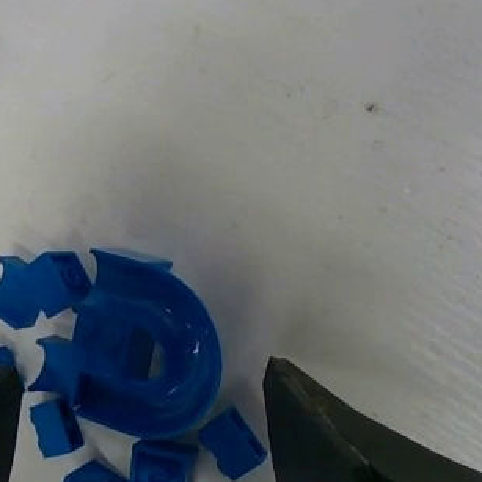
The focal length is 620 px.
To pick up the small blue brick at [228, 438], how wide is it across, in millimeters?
12 mm.
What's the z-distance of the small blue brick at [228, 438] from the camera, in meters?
0.159 m.
